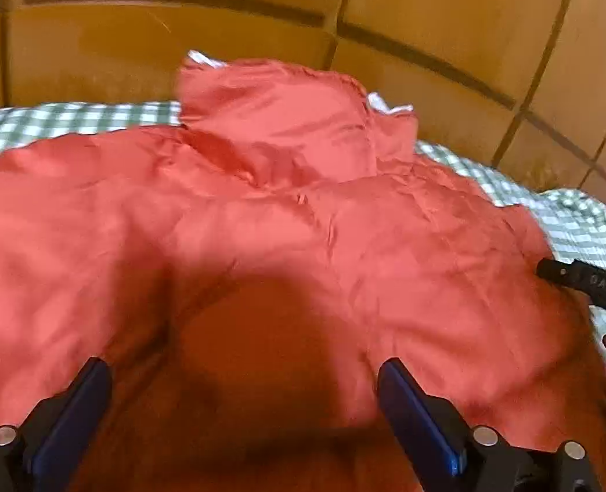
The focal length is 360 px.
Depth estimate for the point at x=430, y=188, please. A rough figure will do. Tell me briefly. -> About 27 centimeters from the camera.
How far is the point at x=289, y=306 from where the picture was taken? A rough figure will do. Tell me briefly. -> Maybe 17 centimeters.
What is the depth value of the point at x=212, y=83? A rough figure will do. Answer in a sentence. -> The point at x=212, y=83 sits about 23 centimeters away.
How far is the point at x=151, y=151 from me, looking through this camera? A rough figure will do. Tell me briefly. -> Depth: 22 centimeters.
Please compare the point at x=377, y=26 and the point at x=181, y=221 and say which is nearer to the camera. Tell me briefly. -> the point at x=181, y=221
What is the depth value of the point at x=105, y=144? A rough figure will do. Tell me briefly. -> Estimated at 21 centimeters.
